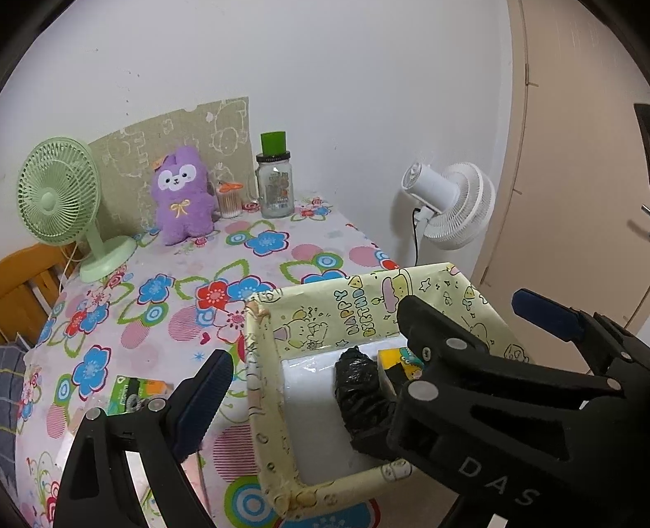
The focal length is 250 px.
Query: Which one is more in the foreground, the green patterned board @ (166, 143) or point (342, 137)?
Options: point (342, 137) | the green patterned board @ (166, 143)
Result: the green patterned board @ (166, 143)
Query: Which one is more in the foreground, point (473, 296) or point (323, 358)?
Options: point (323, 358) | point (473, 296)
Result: point (473, 296)
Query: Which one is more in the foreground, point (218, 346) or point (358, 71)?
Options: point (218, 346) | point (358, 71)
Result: point (218, 346)
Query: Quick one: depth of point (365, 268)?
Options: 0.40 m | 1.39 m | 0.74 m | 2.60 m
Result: 0.40 m
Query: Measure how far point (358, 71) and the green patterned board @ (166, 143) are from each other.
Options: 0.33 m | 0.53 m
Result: 0.53 m
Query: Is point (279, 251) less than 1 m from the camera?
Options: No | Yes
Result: Yes
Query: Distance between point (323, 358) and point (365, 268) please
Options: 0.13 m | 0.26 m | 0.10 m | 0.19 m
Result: 0.19 m
